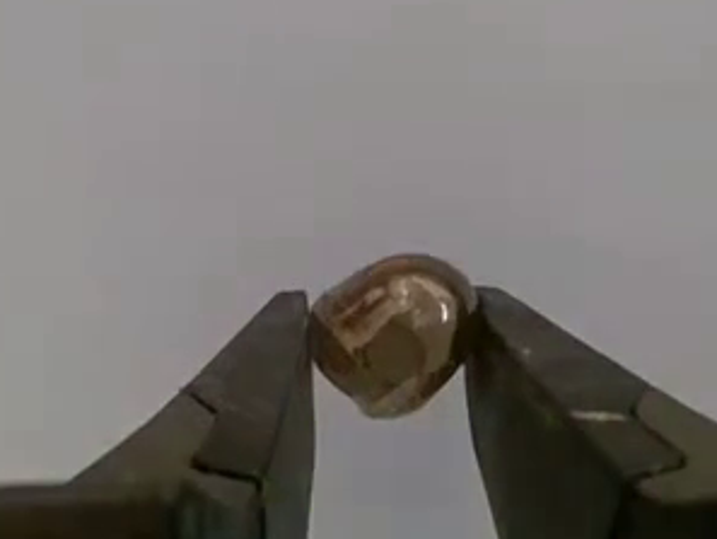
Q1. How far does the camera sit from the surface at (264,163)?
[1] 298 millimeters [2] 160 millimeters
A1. 2

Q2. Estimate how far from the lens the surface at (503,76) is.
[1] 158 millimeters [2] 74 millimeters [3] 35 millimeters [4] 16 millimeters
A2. 1

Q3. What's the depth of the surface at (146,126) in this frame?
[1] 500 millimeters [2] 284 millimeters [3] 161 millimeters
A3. 3

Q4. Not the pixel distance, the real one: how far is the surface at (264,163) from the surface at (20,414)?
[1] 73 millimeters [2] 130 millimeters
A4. 1

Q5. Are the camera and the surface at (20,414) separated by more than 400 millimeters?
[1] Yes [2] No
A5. 2

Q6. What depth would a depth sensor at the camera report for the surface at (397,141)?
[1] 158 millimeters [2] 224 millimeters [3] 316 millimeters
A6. 1

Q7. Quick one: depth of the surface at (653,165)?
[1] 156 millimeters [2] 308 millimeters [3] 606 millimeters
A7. 1

